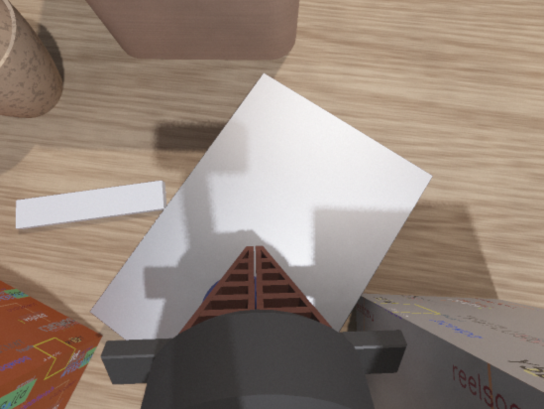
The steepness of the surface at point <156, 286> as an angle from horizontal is 0 deg.
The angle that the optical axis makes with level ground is 82 deg.
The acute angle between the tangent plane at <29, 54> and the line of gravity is 7 deg.
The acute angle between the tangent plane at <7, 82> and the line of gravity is 6 deg.
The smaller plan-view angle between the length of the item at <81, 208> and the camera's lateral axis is 8 deg.
